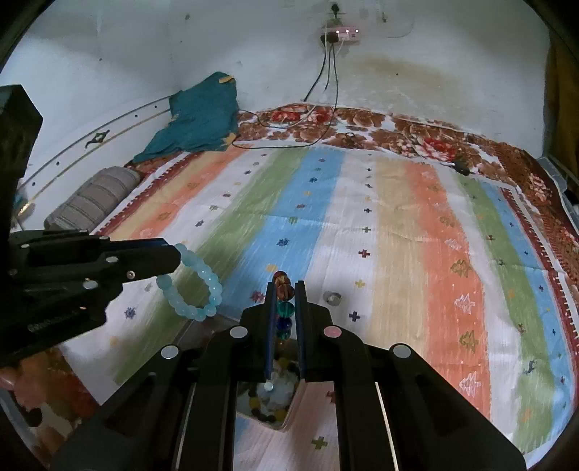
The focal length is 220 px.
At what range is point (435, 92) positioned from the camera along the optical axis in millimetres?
668

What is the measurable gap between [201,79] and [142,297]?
123.4 centimetres

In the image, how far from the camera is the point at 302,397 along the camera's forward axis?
20.0 centimetres

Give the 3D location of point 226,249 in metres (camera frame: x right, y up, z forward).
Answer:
(-0.114, -0.023, 0.393)

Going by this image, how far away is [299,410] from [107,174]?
34.89 inches

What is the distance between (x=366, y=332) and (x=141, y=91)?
1.387 m

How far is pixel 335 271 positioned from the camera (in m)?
0.341

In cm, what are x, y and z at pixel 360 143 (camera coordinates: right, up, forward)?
(26.4, 34.2, 73.6)

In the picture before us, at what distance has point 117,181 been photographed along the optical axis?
0.585m

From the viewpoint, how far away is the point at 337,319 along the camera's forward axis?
28.1cm

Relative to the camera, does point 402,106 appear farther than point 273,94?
No

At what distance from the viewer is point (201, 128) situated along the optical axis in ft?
2.681

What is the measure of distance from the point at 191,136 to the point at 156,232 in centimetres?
56.6

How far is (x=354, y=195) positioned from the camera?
19.42 inches

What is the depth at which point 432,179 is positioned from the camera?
1.784 feet

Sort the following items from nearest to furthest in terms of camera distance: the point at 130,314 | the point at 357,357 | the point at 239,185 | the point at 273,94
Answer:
the point at 357,357
the point at 130,314
the point at 239,185
the point at 273,94

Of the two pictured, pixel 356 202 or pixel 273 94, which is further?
pixel 273 94

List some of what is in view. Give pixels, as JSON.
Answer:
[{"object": "multicoloured bead bracelet", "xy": [284, 308]}, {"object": "striped bolster", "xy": [94, 196]}]
